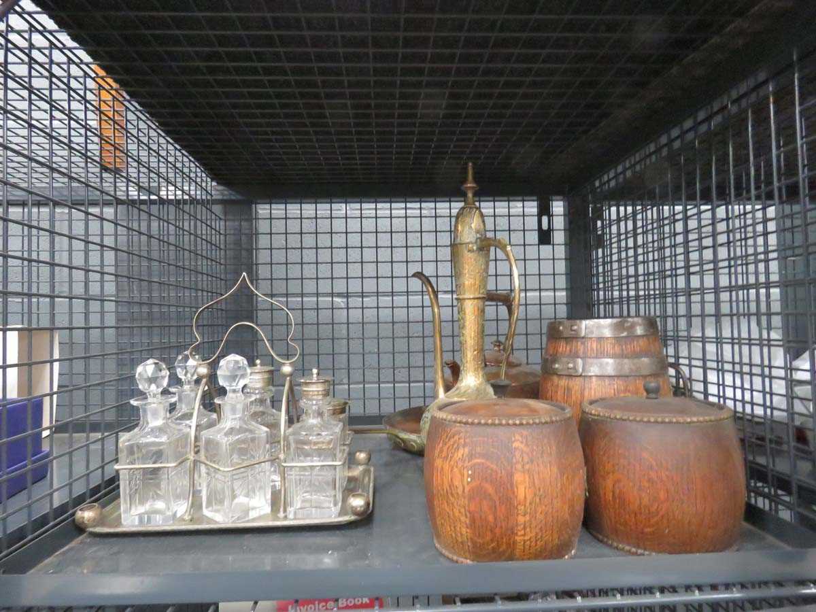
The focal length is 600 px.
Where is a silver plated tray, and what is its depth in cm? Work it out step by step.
Position in the image: (201, 522)
Opposite edges: (81, 527), (372, 498)
Size in pixels = sqrt((372 - 81)^2 + (527 - 498)^2) = 292 px
Physical size: about 25.6 cm
Distance from the camera = focal length * physical size / size in pixels = 600 * 25.6 / 292 = 52.6 cm
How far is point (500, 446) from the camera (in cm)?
42.9
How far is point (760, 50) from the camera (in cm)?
52.0
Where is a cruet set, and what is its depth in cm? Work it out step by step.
Position in the image: (236, 445)
Opposite edges: (121, 440), (366, 455)
Size in pixels = sqrt((366 - 121)^2 + (455 - 440)^2) = 245 px
Physical size: about 22.0 cm
Distance from the camera = focal length * physical size / size in pixels = 600 * 22.0 / 245 = 53.9 cm
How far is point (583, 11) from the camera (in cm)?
52.1
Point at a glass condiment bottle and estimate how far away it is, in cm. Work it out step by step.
Position in the image: (150, 449)
Opposite edges: (151, 523), (155, 359)
Size in pixels = sqrt((155 - 151)^2 + (523 - 359)^2) = 164 px
Physical size: about 14.5 cm
Distance from the camera = focal length * physical size / size in pixels = 600 * 14.5 / 164 = 53.0 cm
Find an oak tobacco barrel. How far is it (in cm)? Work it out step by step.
Position in the image: (661, 474)
Opposite edges: (585, 407), (737, 539)
Size in pixels = sqrt((737 - 585)^2 + (539 - 407)^2) = 201 px
Physical size: about 15.2 cm
Distance from the camera = focal length * physical size / size in pixels = 600 * 15.2 / 201 = 45.4 cm
